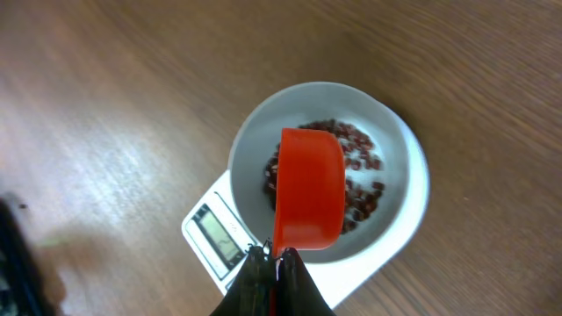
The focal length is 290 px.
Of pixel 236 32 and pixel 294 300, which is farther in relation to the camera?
pixel 236 32

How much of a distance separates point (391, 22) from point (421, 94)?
7.9 cm

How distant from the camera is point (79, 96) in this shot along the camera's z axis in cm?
41.0

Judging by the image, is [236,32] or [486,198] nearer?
[486,198]

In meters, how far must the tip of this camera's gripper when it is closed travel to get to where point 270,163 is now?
0.141

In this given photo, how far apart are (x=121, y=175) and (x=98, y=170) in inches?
1.66

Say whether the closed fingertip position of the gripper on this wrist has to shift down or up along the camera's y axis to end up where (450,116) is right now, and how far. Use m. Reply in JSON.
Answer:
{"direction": "up", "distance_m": 0.070}

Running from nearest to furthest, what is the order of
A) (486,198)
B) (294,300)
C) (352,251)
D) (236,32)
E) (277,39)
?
(294,300), (352,251), (486,198), (277,39), (236,32)

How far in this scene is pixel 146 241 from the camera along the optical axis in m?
0.325

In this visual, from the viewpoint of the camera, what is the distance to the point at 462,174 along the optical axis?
23.0 cm

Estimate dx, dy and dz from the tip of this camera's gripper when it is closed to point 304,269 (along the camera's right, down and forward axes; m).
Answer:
(0.007, -0.005, -0.019)

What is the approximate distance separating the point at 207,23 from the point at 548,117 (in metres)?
0.351

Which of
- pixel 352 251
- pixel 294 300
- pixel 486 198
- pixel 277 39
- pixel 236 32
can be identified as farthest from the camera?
pixel 236 32

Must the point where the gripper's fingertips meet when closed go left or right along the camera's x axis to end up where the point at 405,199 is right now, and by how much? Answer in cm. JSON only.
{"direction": "right", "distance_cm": 7.4}

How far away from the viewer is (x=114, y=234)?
34.3 centimetres

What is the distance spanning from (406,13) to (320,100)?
14.4 cm

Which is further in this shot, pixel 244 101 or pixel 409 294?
pixel 244 101

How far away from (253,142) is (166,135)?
0.170 meters

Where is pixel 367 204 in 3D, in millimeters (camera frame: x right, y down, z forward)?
(65, 35, 210)

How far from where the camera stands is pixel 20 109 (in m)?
0.455

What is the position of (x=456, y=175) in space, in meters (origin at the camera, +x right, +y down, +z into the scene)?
(0.145, 0.015, 0.231)

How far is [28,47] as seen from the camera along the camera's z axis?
0.478 metres

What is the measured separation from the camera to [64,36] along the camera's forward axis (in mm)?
449

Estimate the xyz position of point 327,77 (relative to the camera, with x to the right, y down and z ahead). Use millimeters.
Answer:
(49, -80, 285)

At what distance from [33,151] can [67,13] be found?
228mm

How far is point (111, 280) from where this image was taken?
1.092 feet

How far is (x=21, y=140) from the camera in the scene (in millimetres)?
440
